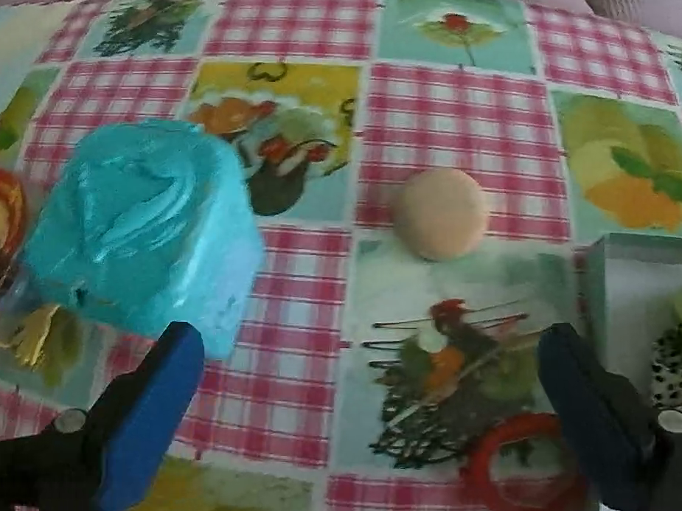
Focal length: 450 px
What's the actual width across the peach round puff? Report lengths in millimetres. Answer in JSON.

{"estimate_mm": 53}

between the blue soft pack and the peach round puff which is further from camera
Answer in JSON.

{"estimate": "peach round puff"}

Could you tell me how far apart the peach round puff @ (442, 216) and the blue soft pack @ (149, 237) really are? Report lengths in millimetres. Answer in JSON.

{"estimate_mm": 139}

